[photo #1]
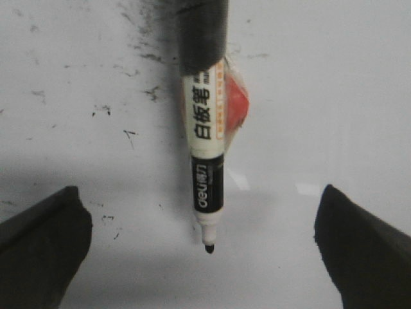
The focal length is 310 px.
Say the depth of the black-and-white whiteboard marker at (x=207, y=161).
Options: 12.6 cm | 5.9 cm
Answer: 12.6 cm
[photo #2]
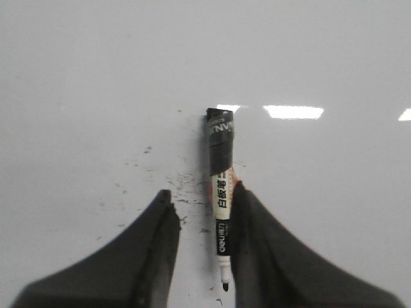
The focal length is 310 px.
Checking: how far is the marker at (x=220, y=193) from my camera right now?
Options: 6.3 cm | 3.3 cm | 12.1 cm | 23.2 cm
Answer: 23.2 cm
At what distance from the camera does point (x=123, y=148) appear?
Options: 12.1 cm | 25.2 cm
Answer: 25.2 cm
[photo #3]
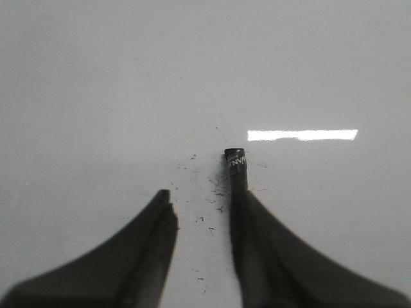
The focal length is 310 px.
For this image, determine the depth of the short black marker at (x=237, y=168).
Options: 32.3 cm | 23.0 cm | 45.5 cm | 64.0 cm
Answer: 32.3 cm
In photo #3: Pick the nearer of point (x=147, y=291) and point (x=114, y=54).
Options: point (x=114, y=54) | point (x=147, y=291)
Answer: point (x=147, y=291)
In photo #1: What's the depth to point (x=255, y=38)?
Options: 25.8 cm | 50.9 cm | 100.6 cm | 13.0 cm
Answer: 13.0 cm
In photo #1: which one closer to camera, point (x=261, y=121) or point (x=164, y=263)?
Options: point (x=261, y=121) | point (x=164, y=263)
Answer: point (x=261, y=121)
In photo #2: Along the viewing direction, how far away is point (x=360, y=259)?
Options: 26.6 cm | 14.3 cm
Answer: 26.6 cm
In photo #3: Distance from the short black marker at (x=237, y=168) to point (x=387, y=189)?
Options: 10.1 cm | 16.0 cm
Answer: 16.0 cm
